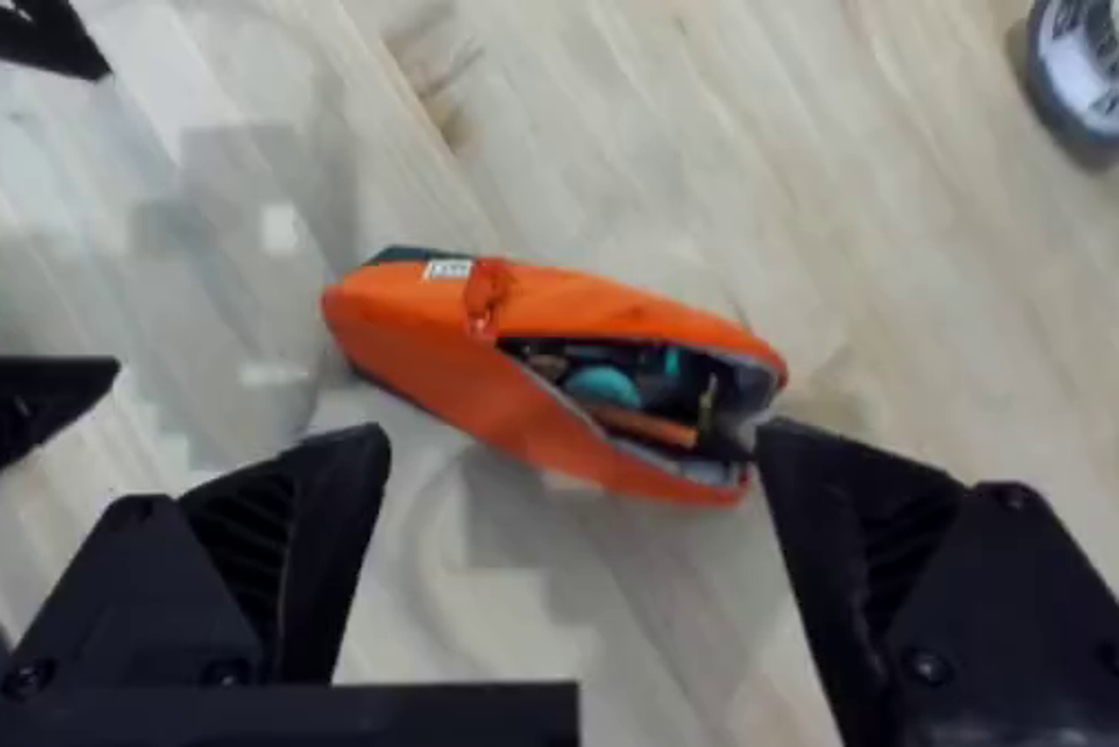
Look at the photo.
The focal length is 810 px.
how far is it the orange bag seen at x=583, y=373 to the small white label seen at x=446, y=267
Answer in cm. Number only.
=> 8.9
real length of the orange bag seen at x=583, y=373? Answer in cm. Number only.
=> 21.9
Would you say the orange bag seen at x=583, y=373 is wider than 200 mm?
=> No
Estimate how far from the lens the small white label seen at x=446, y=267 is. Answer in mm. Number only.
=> 414
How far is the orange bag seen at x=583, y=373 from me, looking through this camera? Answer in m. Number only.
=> 0.406
